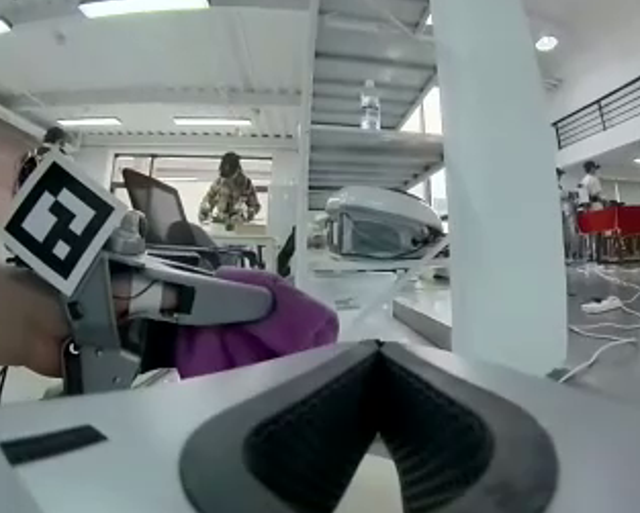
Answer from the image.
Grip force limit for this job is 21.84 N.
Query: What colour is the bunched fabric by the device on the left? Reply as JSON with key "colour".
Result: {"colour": "purple"}
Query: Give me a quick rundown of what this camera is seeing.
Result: A gripper's dark ribbed fingers fill the bottom of the view, and on the left a second grey device with a square black-and-white marker is next to some bunched fabric. Behind them is a bright indoor workspace with a white pillar, metal shelving and an office chair. A few people are visible in the background, and cables run across the floor on the right.
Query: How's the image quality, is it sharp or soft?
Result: It's fairly soft and low-detail, with a bright, washed-out background.
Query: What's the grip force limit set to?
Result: 21.84 N
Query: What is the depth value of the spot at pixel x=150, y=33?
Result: About 2767 millimeters
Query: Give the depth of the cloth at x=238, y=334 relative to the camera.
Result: About 251 millimeters
